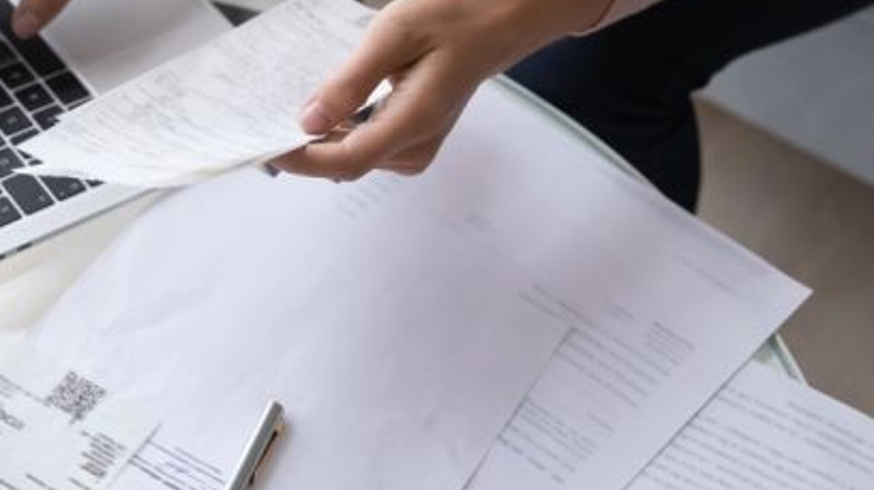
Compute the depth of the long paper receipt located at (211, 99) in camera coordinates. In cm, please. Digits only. 122
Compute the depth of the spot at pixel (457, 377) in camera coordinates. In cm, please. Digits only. 123
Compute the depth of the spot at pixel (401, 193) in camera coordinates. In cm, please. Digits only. 130
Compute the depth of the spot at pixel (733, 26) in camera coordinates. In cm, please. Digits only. 146
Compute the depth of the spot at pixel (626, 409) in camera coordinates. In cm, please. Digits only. 122
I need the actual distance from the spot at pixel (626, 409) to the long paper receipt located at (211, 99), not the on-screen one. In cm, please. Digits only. 27
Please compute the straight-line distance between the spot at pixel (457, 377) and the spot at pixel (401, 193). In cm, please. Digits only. 13
